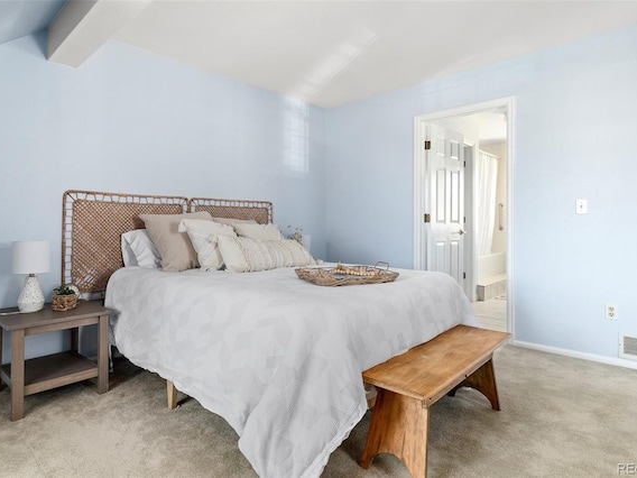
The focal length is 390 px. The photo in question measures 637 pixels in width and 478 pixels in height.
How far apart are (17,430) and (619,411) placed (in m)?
3.08

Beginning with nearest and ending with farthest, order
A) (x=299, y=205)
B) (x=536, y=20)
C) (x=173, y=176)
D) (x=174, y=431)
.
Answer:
(x=174, y=431) < (x=536, y=20) < (x=173, y=176) < (x=299, y=205)

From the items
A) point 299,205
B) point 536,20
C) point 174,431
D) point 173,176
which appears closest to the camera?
point 174,431

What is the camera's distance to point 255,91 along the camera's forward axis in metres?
3.95

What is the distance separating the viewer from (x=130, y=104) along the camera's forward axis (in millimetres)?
3085

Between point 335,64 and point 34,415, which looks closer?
point 34,415

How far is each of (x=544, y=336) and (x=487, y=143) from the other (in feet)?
16.1

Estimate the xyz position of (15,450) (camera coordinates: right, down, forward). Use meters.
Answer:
(-1.33, 0.93, 1.77)

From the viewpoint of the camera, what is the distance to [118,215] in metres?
3.00

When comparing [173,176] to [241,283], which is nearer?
[241,283]

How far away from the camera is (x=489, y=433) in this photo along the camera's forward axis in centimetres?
186

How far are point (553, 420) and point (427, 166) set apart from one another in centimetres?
258

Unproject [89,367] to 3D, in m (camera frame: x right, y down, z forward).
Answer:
(-1.37, 0.77, 2.39)

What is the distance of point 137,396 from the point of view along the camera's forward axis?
2.33 meters

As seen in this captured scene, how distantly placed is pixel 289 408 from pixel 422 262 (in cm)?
281

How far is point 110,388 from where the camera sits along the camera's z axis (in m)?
2.44

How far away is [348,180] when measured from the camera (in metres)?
4.52

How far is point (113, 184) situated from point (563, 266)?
11.6ft

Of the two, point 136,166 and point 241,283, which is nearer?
point 241,283

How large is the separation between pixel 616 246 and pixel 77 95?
4011 mm

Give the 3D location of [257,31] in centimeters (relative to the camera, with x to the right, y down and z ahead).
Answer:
(-44, -150, 288)

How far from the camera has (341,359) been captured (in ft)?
4.89

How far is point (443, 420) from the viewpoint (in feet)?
6.56
